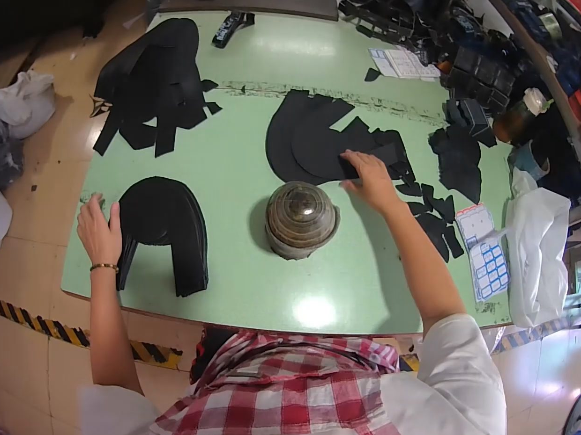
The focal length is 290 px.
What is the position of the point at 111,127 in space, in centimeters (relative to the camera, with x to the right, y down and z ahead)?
(-41.8, -21.6, 56.3)

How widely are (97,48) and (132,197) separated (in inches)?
74.91

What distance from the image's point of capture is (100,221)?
0.42 metres

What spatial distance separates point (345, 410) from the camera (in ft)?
0.73

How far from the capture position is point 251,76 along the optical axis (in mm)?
655

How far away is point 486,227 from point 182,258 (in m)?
0.69

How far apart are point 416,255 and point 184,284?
390 mm

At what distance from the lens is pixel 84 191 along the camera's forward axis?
0.52 m

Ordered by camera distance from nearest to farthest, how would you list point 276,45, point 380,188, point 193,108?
point 380,188
point 193,108
point 276,45

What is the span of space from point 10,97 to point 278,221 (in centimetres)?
179.7

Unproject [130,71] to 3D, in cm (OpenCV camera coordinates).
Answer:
(-37.3, -35.4, 54.9)

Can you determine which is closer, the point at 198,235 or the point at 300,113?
the point at 198,235

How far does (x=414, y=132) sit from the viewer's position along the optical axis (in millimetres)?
648

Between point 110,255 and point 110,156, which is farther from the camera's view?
point 110,156

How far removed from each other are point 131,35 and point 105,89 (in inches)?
63.70

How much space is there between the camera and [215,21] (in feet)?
2.33

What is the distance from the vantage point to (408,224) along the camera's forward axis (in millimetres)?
450

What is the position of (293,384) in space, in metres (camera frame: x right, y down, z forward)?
(0.008, 0.182, 0.277)

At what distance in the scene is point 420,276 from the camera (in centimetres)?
40.4

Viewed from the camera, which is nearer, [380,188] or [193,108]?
[380,188]

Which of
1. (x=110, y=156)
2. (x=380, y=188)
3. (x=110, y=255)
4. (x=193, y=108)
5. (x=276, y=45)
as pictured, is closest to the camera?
(x=110, y=255)

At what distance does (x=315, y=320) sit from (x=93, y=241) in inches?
16.44

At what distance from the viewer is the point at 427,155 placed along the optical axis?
0.63 metres
